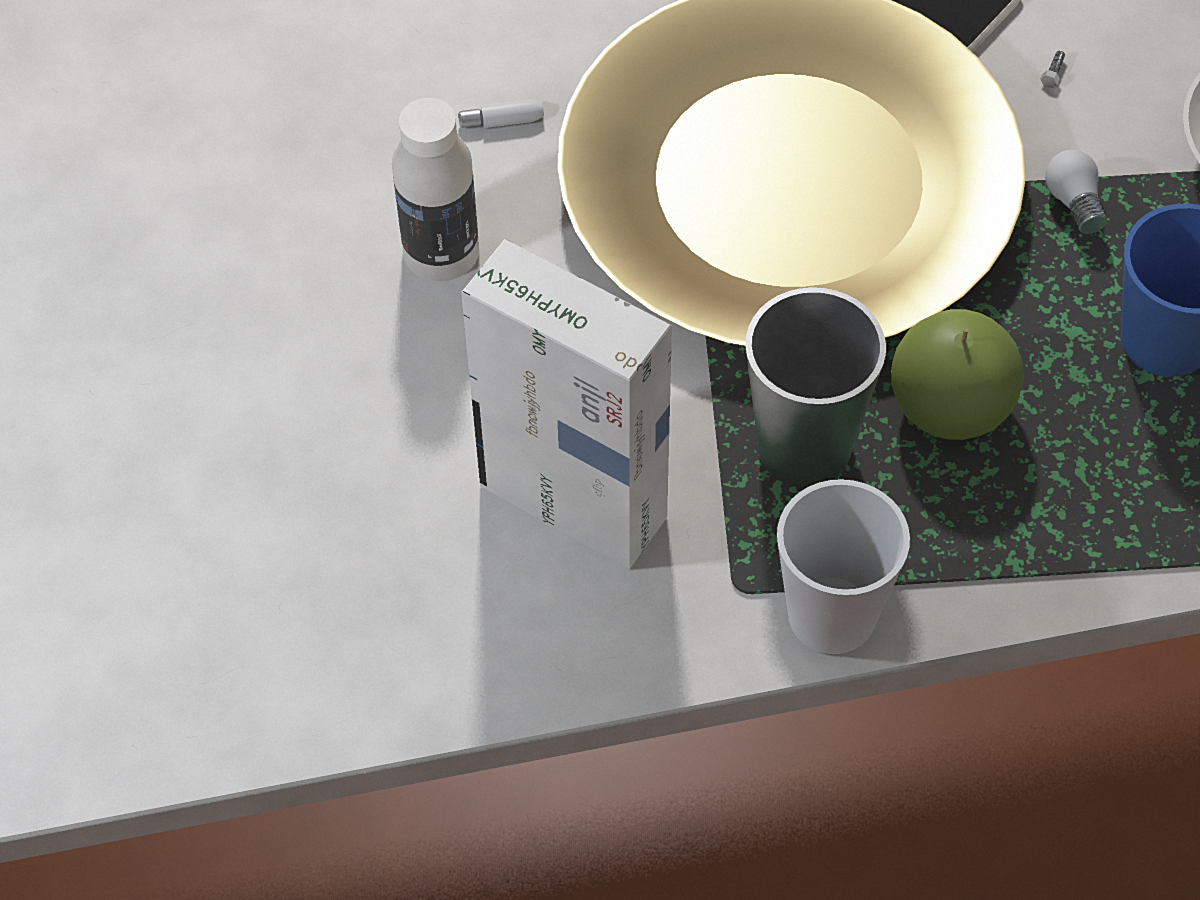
Input: the cup at column 839, row 555 how wide
Tell me briefly.
Output: Roughly 0.2 feet.
Input: Looking at this photo, is the plate at column 790, row 160 or the box at column 569, row 401 farther from where the picture was taken? Answer in a sentence.
Output: That would be the plate.
Input: what is distance of the cup at column 839, row 555 to the camera
Tell me briefly.
Output: Estimated at 4.3 feet.
